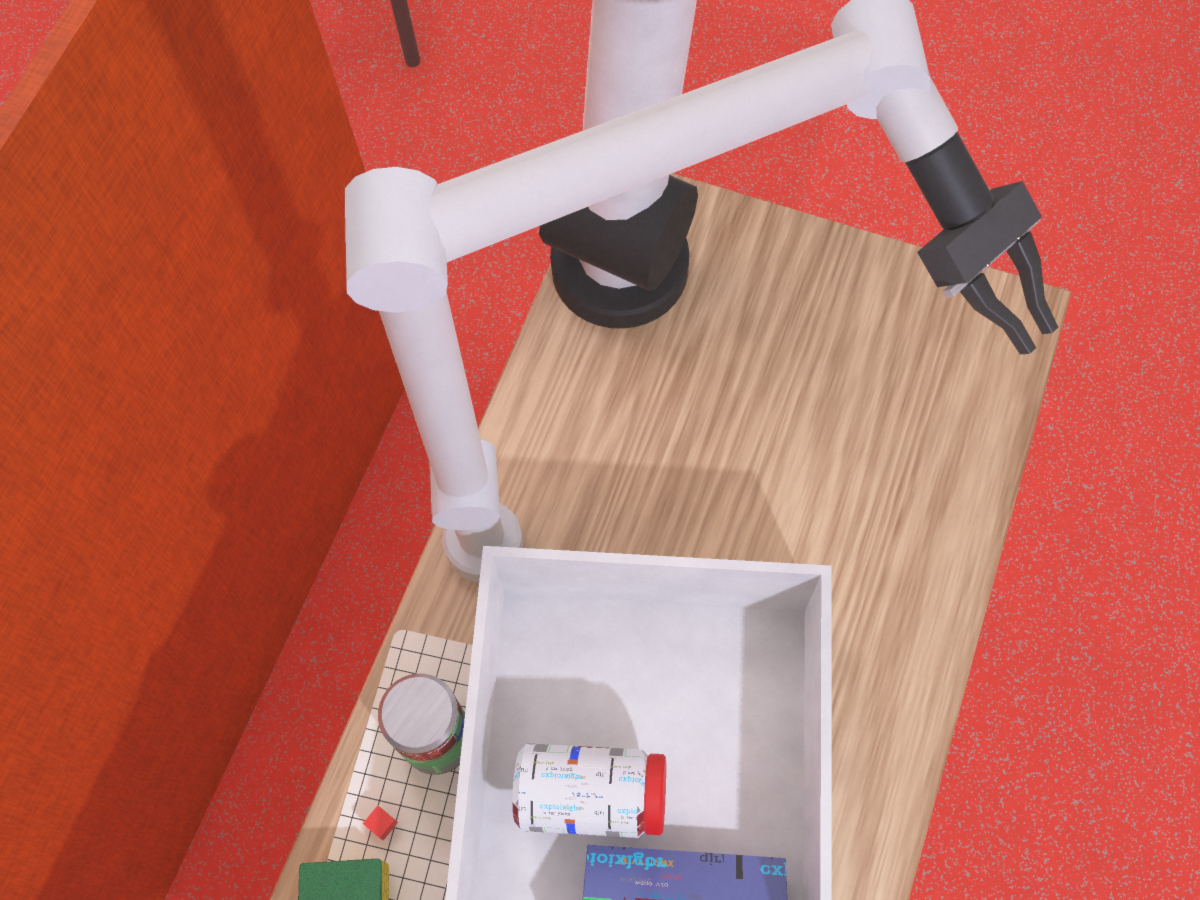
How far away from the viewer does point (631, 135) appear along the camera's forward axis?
0.785 meters

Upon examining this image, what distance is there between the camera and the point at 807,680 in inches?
46.12

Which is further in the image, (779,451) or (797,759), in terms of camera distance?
(779,451)

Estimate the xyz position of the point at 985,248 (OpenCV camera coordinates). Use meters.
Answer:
(0.267, -0.140, 0.905)

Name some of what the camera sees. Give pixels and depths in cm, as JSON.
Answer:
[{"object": "jar", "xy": [589, 790], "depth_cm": 106.2}]

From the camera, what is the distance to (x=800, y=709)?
3.891 ft

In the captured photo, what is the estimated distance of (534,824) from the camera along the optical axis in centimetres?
107.4

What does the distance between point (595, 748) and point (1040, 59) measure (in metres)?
1.755

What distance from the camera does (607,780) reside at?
3.490 feet

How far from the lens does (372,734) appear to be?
1190 millimetres

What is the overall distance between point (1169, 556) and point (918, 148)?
1.321 meters

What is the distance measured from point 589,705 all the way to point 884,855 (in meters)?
0.290

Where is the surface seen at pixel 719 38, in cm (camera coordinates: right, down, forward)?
(21.7, -74.9, 237.3)

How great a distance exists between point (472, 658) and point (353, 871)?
0.688 feet

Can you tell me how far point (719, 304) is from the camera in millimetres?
1353

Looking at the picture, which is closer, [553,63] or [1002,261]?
[1002,261]

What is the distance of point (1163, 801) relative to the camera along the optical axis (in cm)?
184.2

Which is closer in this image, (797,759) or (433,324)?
(433,324)
